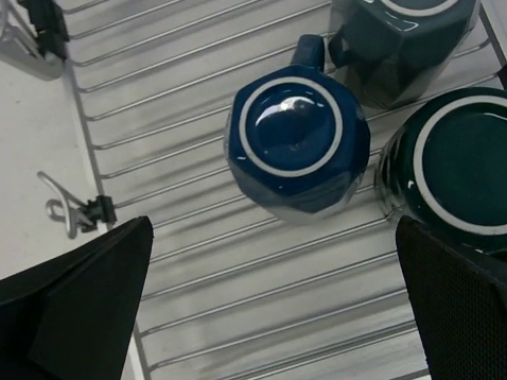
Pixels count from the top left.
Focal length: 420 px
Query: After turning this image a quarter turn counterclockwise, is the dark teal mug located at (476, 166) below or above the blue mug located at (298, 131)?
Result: above
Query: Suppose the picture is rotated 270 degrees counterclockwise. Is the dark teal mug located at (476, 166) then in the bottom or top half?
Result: bottom
